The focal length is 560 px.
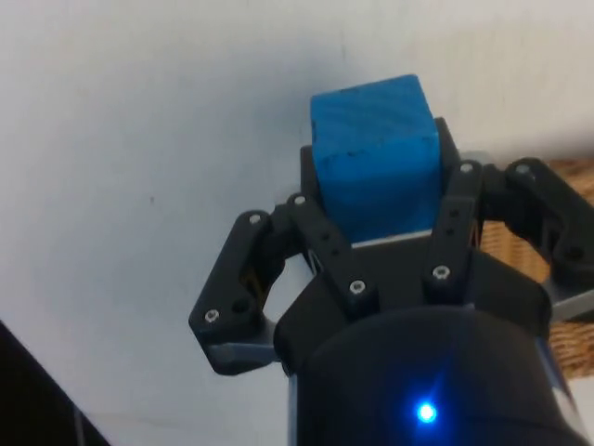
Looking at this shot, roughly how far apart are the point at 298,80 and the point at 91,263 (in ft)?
0.731

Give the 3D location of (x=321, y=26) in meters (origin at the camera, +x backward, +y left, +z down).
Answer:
(-0.314, -0.012, -0.114)

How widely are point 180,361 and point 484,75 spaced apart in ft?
1.180

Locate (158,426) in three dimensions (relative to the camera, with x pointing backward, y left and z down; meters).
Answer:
(-0.604, 0.150, 0.206)

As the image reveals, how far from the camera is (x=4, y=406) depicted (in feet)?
2.857

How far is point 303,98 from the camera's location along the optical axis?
13.55 inches

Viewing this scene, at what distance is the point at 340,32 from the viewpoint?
317 millimetres

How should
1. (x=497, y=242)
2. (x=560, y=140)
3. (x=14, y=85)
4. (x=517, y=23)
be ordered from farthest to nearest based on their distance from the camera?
(x=497, y=242) → (x=560, y=140) → (x=14, y=85) → (x=517, y=23)

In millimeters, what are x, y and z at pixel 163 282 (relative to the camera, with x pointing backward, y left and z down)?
(-454, 109, 39)

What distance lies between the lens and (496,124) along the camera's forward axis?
356mm

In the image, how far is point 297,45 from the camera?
0.321m

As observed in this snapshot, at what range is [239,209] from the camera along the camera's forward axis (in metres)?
0.403

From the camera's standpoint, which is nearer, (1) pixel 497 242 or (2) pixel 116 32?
(2) pixel 116 32

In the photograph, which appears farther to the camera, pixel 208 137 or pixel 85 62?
pixel 208 137

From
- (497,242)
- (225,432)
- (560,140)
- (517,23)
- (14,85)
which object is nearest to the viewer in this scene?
(517,23)

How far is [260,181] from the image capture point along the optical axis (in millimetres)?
386

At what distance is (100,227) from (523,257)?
31.0cm

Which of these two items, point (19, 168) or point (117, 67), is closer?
point (117, 67)

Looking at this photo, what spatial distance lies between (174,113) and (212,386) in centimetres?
30.2

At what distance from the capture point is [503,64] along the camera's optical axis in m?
0.329

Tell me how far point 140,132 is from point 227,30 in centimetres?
9.0

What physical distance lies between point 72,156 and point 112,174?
2.7 cm

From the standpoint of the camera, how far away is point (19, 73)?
33.5cm
